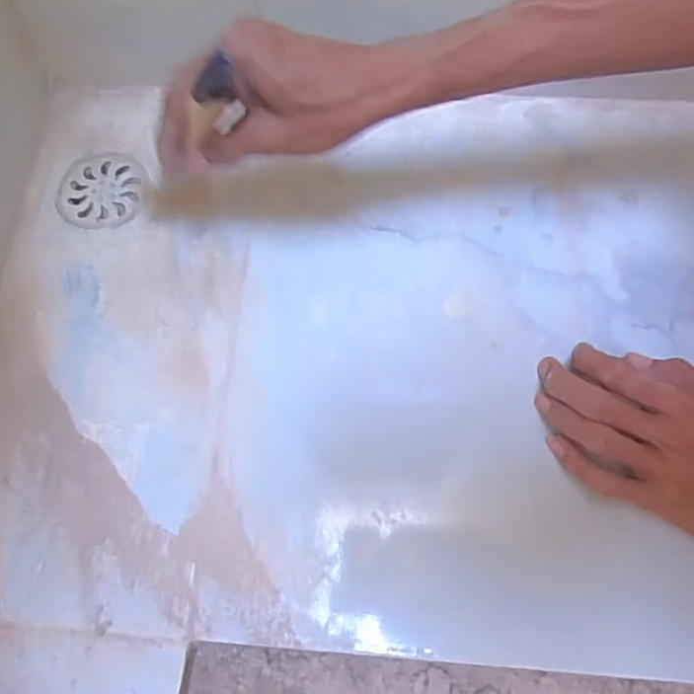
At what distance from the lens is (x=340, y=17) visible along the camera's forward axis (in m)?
0.489

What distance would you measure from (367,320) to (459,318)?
6.9 cm

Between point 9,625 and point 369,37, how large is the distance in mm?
503

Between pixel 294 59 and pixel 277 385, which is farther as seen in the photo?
pixel 277 385

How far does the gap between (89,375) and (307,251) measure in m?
0.188

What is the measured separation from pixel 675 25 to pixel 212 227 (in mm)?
336

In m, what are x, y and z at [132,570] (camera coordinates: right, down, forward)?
(-0.140, 0.146, 0.403)

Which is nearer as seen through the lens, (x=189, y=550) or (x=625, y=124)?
(x=189, y=550)

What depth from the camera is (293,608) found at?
1.291 ft

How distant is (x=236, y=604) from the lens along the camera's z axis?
0.396m

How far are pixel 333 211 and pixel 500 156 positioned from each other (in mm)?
154

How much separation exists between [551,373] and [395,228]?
16.9 cm

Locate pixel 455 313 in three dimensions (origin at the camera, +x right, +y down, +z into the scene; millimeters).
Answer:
(82, -25, 466)

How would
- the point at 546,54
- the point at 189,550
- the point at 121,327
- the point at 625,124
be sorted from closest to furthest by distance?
the point at 546,54 → the point at 189,550 → the point at 121,327 → the point at 625,124

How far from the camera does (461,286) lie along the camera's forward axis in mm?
476

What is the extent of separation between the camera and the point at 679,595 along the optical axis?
400 mm

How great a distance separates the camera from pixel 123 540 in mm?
410

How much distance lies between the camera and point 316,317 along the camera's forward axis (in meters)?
0.467

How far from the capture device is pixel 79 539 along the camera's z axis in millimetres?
409

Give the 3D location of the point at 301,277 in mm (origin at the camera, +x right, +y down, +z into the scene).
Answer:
(-35, -54, 480)

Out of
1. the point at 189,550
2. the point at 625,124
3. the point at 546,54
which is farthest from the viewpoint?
the point at 625,124

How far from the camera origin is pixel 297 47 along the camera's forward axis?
0.353 metres

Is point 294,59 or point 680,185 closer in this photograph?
point 294,59
